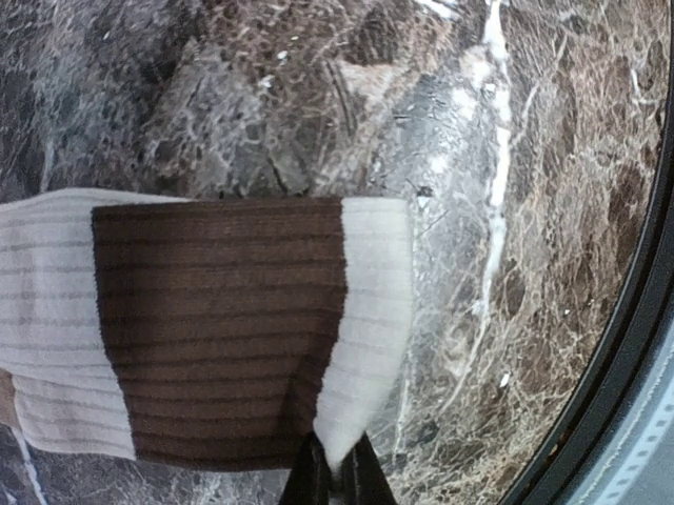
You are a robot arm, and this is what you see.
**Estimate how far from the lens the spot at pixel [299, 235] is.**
About 3.5 in

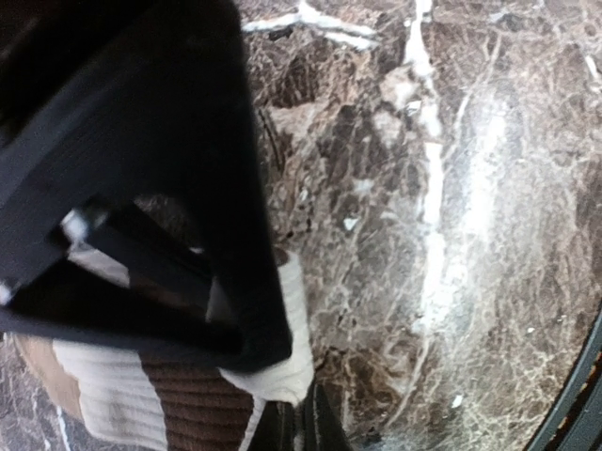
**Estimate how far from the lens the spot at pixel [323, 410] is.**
About 2.8 in

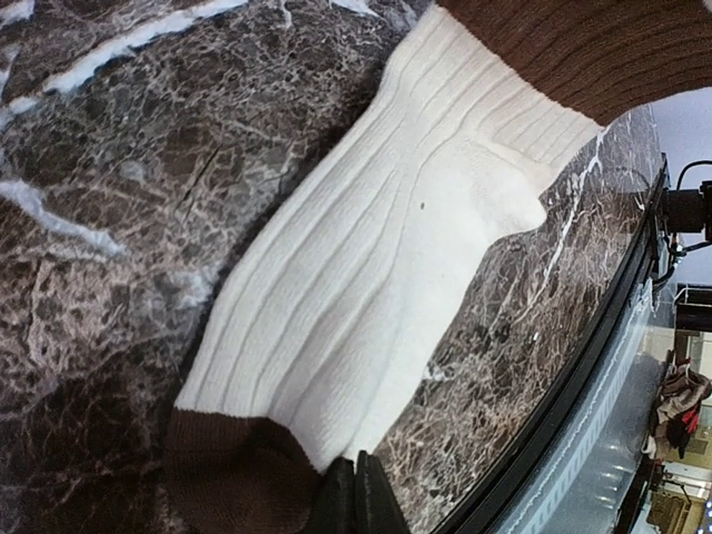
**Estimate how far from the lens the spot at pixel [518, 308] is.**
About 6.4 in

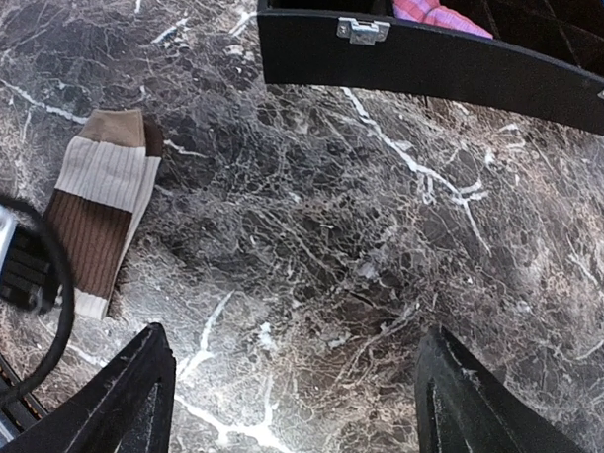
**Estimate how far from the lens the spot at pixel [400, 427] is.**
About 7.9 in

